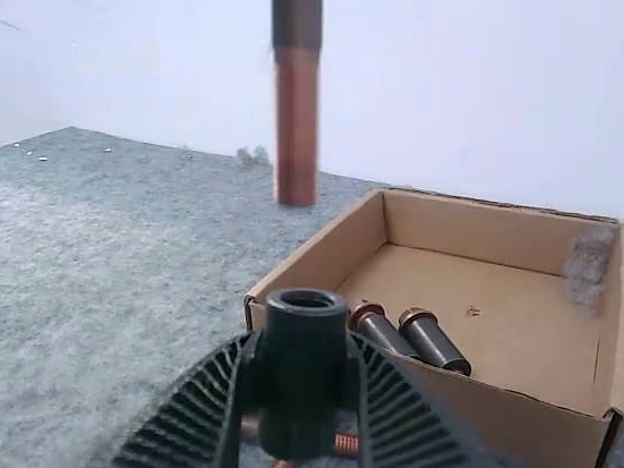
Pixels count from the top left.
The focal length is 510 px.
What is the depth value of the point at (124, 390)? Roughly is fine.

228mm.

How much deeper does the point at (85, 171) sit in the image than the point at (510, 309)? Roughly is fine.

250mm.

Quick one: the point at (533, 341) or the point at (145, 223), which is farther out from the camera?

The point at (145, 223).

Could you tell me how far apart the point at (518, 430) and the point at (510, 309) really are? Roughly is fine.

109mm.

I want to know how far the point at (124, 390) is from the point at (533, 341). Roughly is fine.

192mm.

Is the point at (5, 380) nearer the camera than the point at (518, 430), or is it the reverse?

The point at (518, 430).

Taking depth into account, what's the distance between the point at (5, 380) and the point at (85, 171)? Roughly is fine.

322mm.

